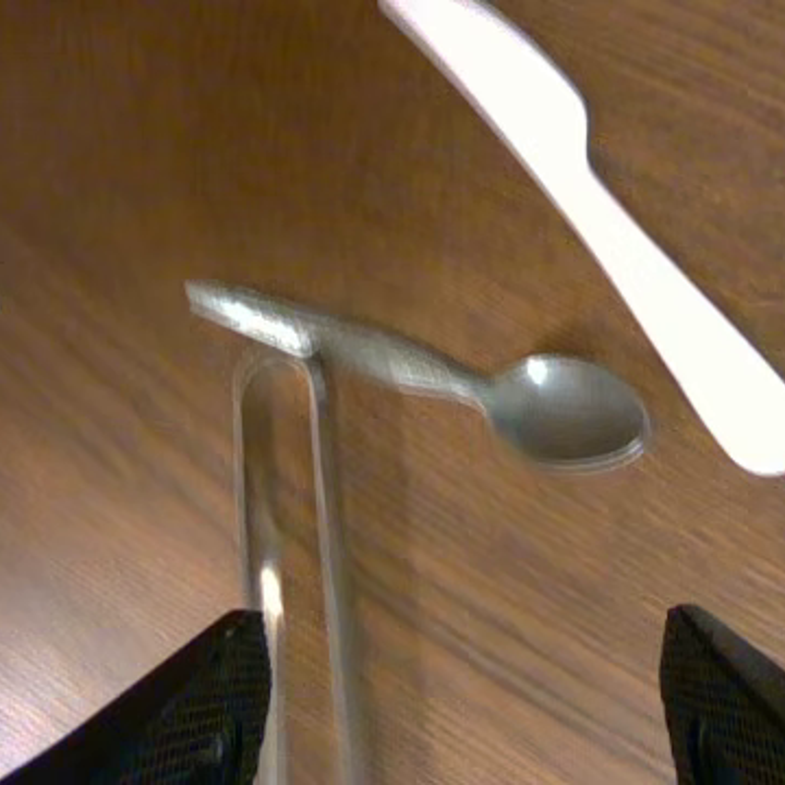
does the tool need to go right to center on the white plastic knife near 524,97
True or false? true
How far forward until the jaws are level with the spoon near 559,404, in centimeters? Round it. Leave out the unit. 10
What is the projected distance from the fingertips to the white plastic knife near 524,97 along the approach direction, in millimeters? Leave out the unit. 147
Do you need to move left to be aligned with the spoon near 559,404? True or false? false
